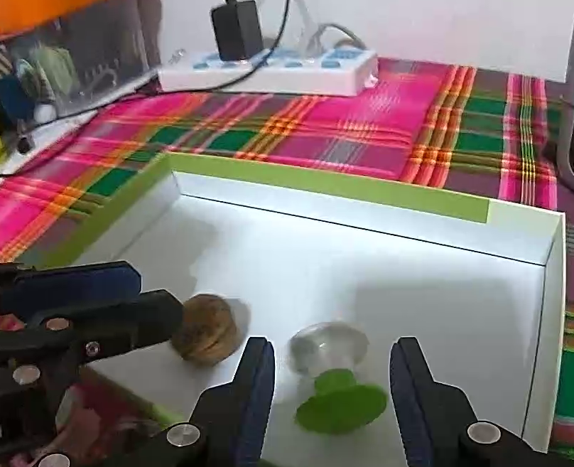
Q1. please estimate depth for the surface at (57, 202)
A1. 330 millimeters

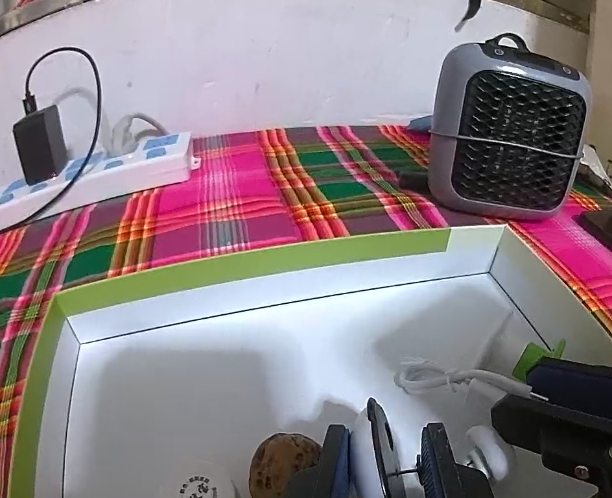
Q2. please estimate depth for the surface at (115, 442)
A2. 136 millimeters

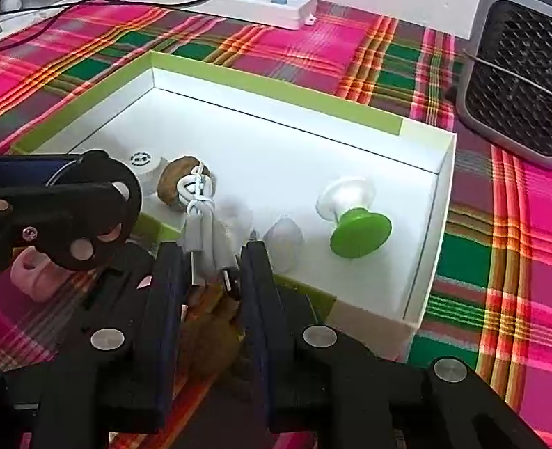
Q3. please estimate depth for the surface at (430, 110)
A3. 336 millimeters

